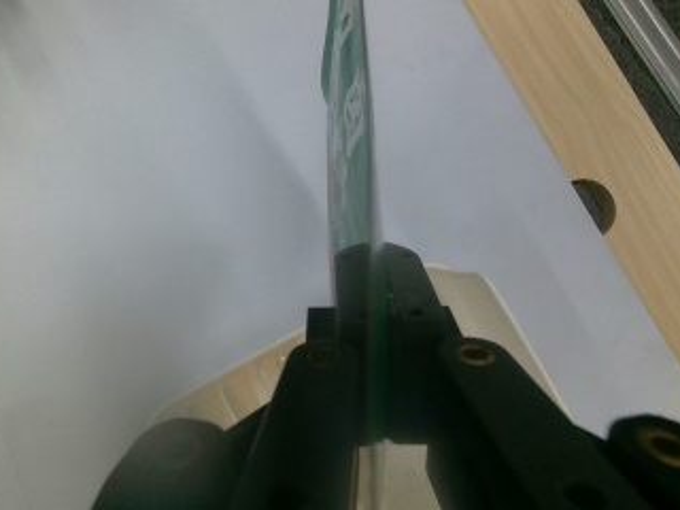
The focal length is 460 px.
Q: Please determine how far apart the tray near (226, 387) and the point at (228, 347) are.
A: Straight line: 2.9 cm.
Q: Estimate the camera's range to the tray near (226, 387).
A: Roughly 33.2 cm from the viewpoint.
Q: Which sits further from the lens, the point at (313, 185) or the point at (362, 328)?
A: the point at (313, 185)
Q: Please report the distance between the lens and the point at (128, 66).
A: The point at (128, 66) sits about 35.8 cm away.
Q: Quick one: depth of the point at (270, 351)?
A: Depth: 33.3 cm.
